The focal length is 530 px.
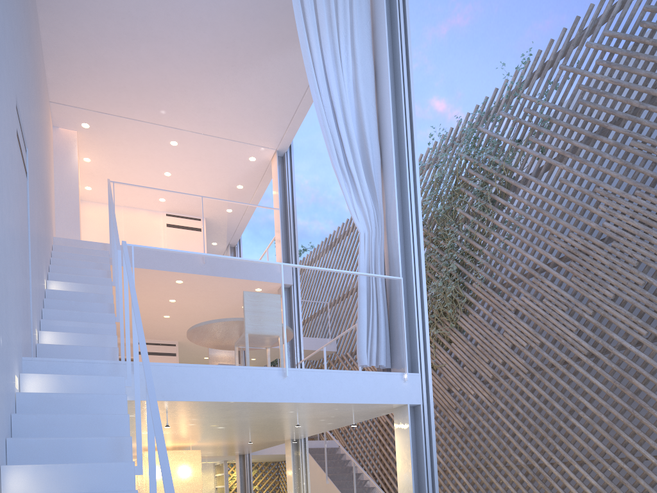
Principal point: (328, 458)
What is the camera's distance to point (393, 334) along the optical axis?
285 centimetres

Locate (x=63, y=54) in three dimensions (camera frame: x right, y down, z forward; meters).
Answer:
(-1.74, -2.65, 3.46)

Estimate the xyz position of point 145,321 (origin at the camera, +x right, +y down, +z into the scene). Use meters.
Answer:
(-1.84, -1.38, 5.32)

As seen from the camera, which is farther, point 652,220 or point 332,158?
point 652,220

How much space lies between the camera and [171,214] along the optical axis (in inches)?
216

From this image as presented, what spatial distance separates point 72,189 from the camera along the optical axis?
4.15m

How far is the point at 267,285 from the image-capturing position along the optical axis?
452 centimetres

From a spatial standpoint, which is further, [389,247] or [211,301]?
[211,301]

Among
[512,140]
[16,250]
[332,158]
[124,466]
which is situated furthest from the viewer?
[512,140]

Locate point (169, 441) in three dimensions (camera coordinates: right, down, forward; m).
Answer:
(-1.24, -0.13, 4.14)

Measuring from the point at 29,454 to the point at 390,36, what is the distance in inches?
116

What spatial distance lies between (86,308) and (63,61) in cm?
189

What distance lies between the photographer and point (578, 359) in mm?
3975

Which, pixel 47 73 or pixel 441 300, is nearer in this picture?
pixel 47 73

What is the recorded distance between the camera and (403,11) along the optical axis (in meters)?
2.91

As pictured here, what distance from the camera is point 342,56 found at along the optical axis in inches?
112

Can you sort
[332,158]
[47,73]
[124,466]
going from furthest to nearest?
[47,73]
[332,158]
[124,466]

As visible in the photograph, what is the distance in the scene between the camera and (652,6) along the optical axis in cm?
336

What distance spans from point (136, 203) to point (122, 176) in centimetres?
46

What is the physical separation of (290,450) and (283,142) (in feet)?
8.55

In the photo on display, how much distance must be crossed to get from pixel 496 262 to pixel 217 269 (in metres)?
2.38

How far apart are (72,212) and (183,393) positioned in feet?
9.28

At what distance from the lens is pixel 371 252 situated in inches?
112
